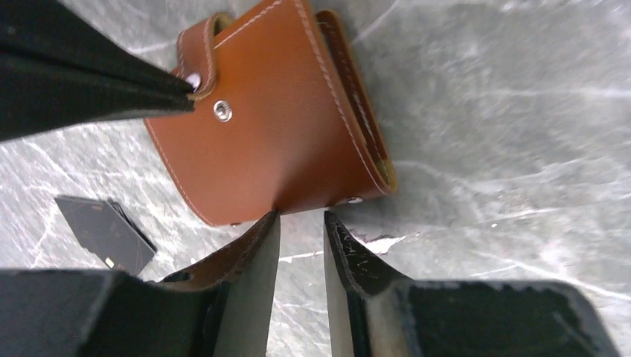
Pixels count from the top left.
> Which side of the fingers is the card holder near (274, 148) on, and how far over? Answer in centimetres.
1.0 centimetres left.
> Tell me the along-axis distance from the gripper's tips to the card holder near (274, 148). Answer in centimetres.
About 1.2 centimetres.
